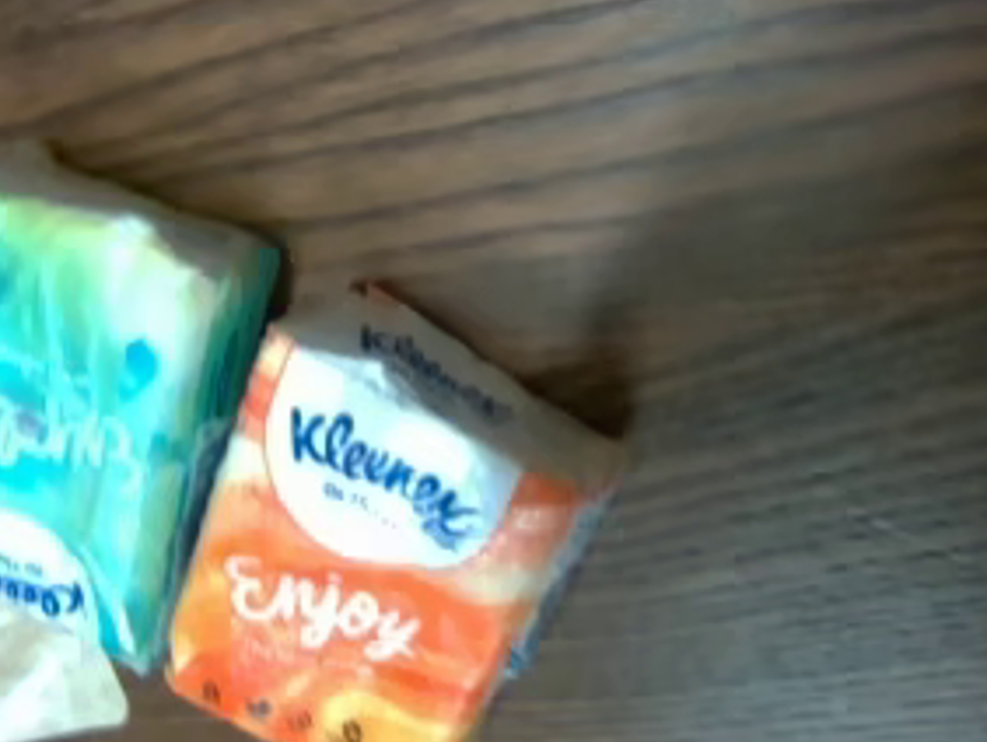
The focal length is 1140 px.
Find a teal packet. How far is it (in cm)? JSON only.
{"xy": [85, 306], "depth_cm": 16.6}
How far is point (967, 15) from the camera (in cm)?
14.4
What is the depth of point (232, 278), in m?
0.168
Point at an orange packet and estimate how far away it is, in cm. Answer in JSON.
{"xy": [414, 488], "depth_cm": 15.9}
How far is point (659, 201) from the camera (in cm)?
16.4
